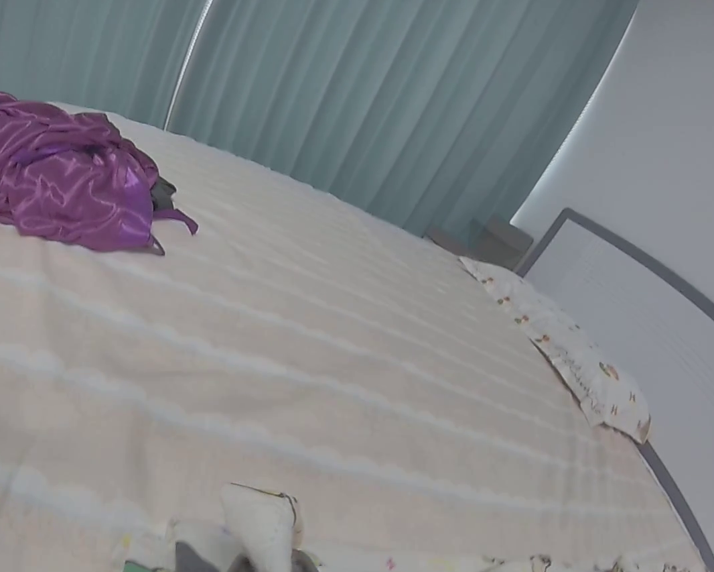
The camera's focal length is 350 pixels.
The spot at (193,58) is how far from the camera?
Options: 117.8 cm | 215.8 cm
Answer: 117.8 cm
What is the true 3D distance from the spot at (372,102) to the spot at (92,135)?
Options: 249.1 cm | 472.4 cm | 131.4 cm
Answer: 131.4 cm
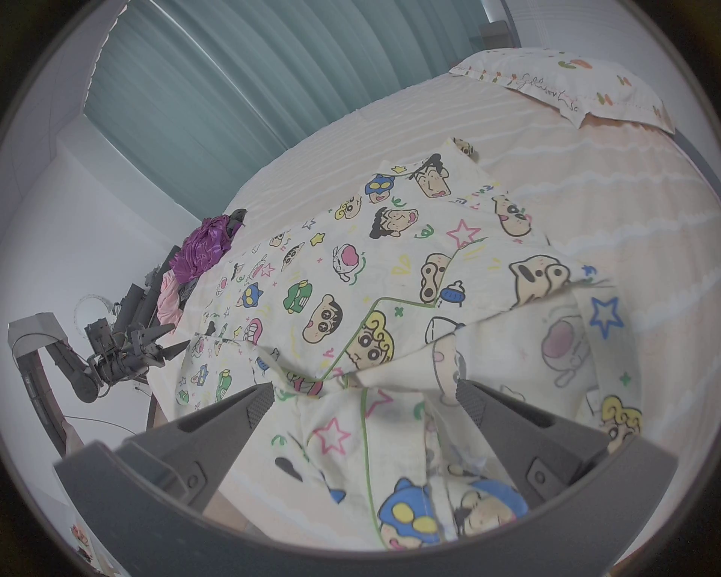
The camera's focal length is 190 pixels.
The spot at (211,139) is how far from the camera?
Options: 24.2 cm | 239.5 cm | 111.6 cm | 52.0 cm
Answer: 111.6 cm
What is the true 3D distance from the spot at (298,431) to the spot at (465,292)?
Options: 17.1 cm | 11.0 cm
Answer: 17.1 cm
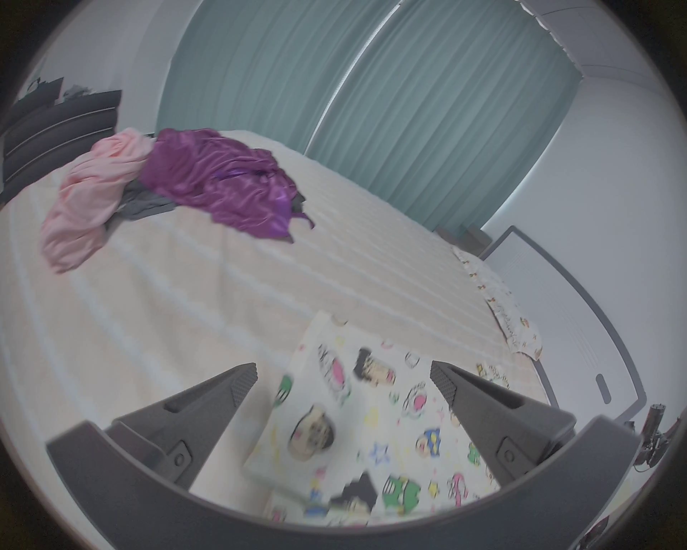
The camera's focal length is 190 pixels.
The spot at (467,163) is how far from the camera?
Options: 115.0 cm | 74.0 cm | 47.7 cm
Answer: 115.0 cm
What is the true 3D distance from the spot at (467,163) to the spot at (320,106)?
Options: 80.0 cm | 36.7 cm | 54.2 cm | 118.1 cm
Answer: 118.1 cm
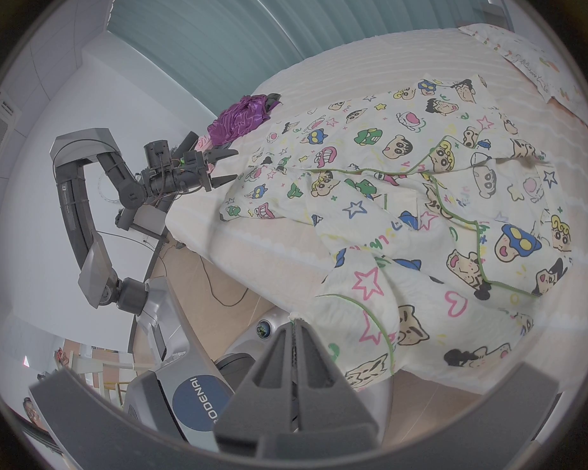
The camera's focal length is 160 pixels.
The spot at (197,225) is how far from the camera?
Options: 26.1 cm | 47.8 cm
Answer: 47.8 cm
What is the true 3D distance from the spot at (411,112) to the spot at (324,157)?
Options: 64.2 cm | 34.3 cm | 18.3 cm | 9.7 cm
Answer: 18.3 cm
